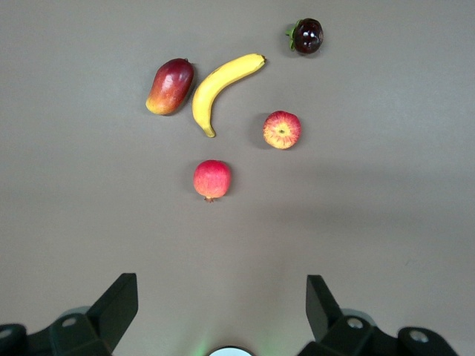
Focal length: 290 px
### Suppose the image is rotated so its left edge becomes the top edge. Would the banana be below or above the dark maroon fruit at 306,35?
Above

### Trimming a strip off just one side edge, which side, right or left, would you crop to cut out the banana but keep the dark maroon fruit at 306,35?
Left

